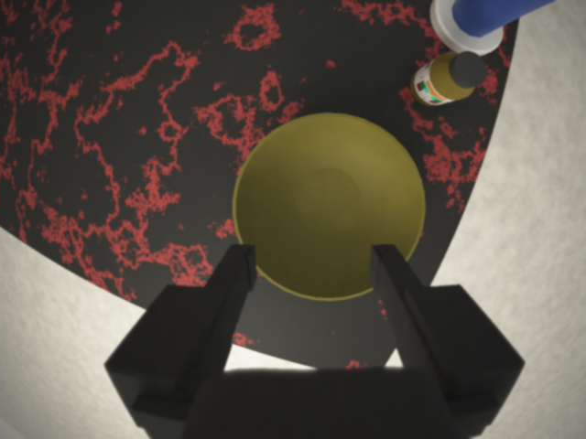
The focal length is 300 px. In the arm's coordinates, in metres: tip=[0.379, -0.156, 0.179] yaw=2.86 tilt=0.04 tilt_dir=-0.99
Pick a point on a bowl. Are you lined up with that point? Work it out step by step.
Bowl: pixel (327, 204)
Going straight down, the gripper lands at: (316, 197)
Offset right in the image ~ 0.012 m
Offset up in the image ~ -0.007 m
Image right, in the arm's axes = (cos(yaw), sin(yaw)) = (cos(2.86), sin(2.86)) = (-0.961, 0.278)
Image up, in the arm's axes = (-sin(yaw), cos(yaw)) = (-0.278, -0.961)
Move = offset right * image right + offset up * image up = 0.012 * (-0.961, 0.278) + (-0.007) * (-0.278, -0.961) = (-0.010, 0.010) m
New position = tip + move = (0.379, -0.156) + (-0.010, 0.010) = (0.369, -0.146) m
Length of the move = sqrt((-0.010)**2 + 0.010**2) = 0.014 m
Lined up (within 0.02 m)? 0.014 < 0.02, so yes
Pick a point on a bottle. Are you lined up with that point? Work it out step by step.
Bottle: pixel (448, 78)
Going straight down, the gripper lands at: (316, 197)
Offset right in the image ~ 0.110 m
Offset up in the image ~ 0.120 m
Image right, in the arm's axes = (cos(yaw), sin(yaw)) = (cos(2.86), sin(2.86)) = (-0.961, 0.278)
Image up, in the arm's axes = (-sin(yaw), cos(yaw)) = (-0.278, -0.961)
Move = offset right * image right + offset up * image up = 0.110 * (-0.961, 0.278) + 0.120 * (-0.278, -0.961) = (-0.139, -0.085) m
New position = tip + move = (0.379, -0.156) + (-0.139, -0.085) = (0.240, -0.241) m
Length of the move = sqrt((-0.139)**2 + (-0.085)**2) = 0.163 m
Lined up (within 0.02 m)? 0.163 >= 0.02, so no
